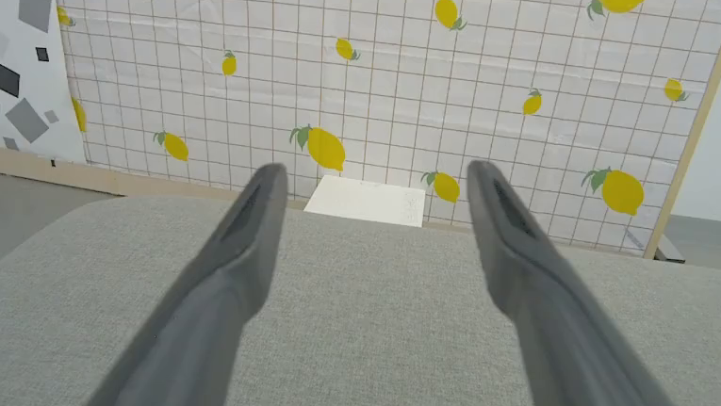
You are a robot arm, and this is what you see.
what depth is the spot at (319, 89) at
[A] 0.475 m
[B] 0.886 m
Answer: [B]
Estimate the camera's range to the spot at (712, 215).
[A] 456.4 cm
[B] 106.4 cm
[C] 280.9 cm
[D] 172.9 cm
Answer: [B]
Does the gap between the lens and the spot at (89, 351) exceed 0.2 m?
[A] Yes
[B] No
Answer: [A]
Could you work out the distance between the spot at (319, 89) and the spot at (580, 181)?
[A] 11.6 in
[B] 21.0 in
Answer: [B]
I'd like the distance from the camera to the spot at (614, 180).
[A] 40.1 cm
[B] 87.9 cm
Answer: [B]
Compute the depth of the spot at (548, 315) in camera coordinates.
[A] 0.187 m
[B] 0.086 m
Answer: [B]
